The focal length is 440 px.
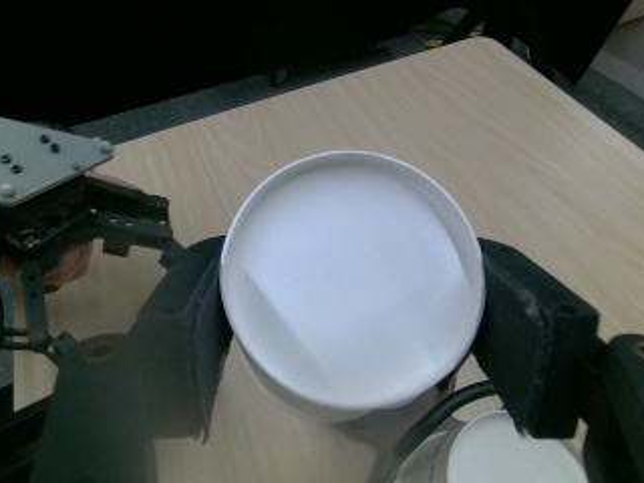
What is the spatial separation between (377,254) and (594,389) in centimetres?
4.2

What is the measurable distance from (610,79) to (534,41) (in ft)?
1.730

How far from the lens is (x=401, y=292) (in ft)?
0.278

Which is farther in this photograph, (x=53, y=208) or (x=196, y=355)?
(x=53, y=208)

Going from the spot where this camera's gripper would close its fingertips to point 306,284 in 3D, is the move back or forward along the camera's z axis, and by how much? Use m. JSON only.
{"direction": "back", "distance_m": 0.029}

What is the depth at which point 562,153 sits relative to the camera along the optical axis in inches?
17.36

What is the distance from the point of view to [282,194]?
0.088 metres

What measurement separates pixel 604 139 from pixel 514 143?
9.0 cm

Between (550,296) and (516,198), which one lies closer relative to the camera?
(550,296)

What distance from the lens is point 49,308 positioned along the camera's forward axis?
35.9 centimetres

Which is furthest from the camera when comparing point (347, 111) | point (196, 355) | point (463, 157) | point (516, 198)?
point (347, 111)

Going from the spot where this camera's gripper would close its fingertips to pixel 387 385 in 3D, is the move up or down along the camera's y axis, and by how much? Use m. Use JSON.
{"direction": "down", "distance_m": 0.019}

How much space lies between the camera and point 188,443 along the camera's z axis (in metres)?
0.293

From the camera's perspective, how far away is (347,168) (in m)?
0.090

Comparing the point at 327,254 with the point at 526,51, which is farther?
the point at 526,51

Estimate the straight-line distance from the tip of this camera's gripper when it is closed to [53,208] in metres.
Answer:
0.209

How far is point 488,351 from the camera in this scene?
0.088 metres

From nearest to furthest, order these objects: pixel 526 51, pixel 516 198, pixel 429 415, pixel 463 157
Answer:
1. pixel 429 415
2. pixel 516 198
3. pixel 463 157
4. pixel 526 51

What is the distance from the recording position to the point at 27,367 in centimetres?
32.8

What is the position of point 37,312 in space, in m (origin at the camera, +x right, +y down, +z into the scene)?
(-0.154, 0.039, 0.229)

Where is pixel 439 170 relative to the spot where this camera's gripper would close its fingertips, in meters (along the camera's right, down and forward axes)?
(0.111, -0.077, 0.322)

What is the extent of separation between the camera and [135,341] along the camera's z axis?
6.5 centimetres

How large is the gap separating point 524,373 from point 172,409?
5.9cm

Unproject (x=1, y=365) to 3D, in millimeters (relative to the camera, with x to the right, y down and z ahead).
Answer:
(-757, 292, 998)

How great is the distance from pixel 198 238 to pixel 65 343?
180mm

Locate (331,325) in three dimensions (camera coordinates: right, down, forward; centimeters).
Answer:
(0.2, 1.6, 8.2)
